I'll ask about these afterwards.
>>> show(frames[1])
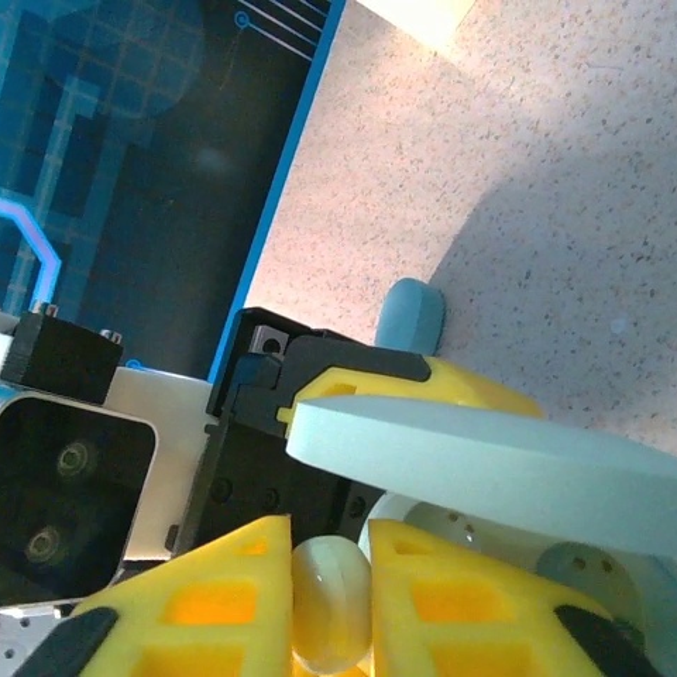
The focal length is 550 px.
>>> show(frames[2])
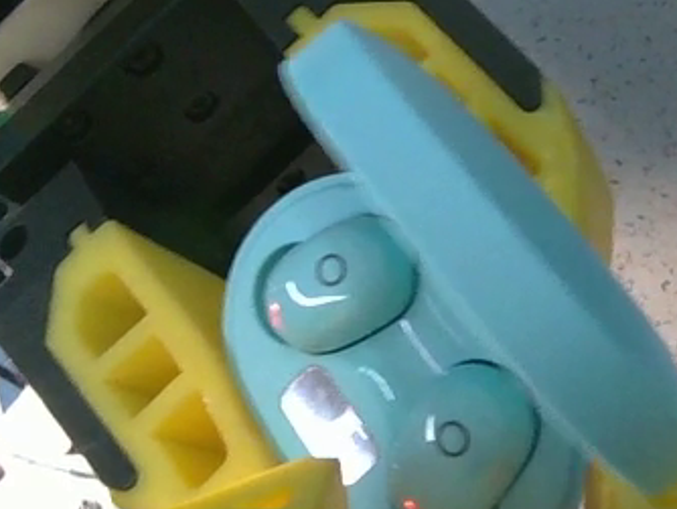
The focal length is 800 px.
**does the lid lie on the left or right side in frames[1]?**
Right

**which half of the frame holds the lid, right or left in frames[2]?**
Right

